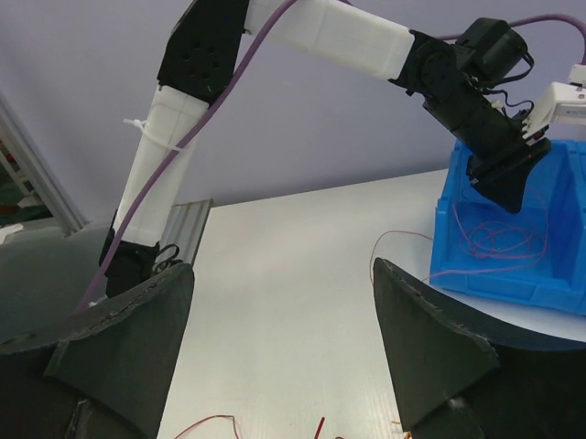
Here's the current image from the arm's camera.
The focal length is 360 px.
Quick one: depth of point 131,319?
A: 39.8 cm B: 9.3 cm C: 82.6 cm D: 19.2 cm
B: 9.3 cm
Order point 32,162 and point 146,391 by distance to the camera: which is closest?
A: point 146,391 B: point 32,162
A: point 146,391
depth check: point 127,144 vs point 406,85, which is farther
A: point 406,85 B: point 127,144
B: point 127,144
How far is point 343,144 to point 35,250?
A: 17.9 cm B: 34.2 cm C: 65.2 cm
C: 65.2 cm
Where along the depth axis is point 343,144, counting from the camera?
A: 69.4 cm B: 119.6 cm
A: 69.4 cm
Camera-to-point 35,250 range?
A: 49.6 cm B: 72.3 cm
B: 72.3 cm
How distant is point 127,144 from point 406,85?
A: 52.2 cm B: 84.9 cm
A: 52.2 cm
